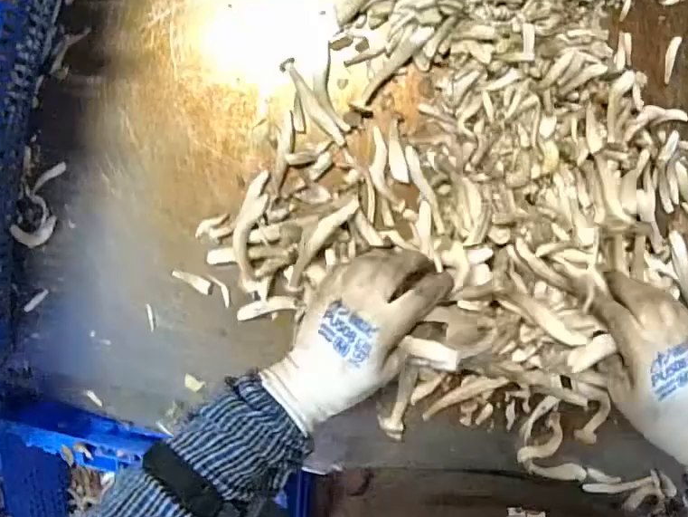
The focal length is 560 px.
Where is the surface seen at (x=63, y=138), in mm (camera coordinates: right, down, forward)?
(-306, -140, 538)

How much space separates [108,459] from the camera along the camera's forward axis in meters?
0.545

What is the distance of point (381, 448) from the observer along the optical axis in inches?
21.50

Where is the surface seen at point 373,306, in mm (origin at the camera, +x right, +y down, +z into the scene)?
(22, 36, 416)

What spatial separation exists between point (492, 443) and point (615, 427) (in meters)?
0.142

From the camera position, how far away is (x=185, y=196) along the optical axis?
1.743ft

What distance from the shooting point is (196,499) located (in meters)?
0.365

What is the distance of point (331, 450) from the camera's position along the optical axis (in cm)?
57.0

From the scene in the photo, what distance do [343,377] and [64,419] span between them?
0.418 meters

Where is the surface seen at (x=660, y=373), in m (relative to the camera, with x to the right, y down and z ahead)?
(0.245, 0.082, 0.372)

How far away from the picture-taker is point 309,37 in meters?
0.501

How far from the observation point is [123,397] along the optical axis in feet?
1.834

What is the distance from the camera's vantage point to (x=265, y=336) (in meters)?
0.536

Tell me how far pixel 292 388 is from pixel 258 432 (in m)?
0.047

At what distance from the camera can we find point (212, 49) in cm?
51.6
